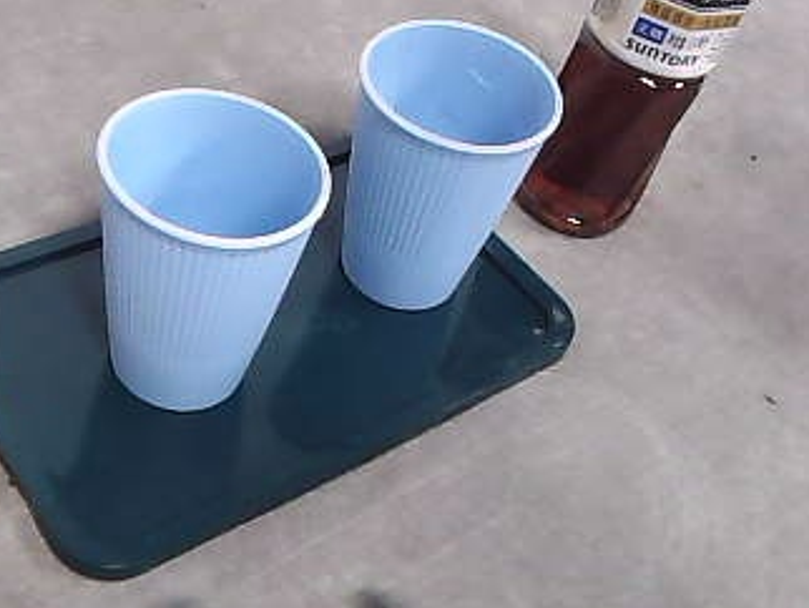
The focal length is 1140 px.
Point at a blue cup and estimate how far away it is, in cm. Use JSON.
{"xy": [458, 109], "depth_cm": 50.1}
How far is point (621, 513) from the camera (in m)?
0.476
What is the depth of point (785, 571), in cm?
47.2
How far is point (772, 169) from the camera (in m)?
0.653
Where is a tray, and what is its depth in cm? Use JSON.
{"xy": [129, 486], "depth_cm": 43.6}
